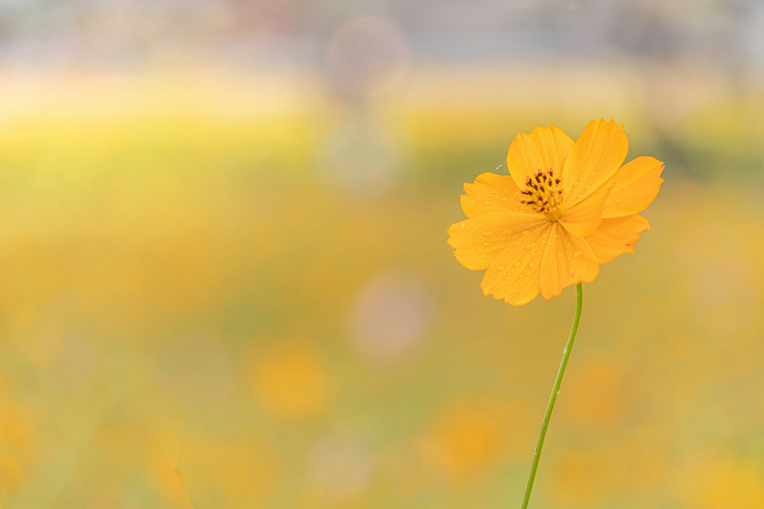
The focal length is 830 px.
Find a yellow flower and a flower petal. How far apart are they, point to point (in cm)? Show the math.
Yellow flower: at (554, 211), depth ≈ 22.3 cm
Flower petal: at (489, 236), depth ≈ 22.2 cm
Difference across the image ≈ 1.9 cm
Depth difference = 22.3 - 22.2 = 0.1 cm
Straight-line distance = √(difference across the image² + depth difference²) = √(1.9² + 0.1²) = 1.9 cm
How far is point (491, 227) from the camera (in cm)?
22.2
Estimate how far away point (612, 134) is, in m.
0.219
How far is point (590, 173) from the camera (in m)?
0.224
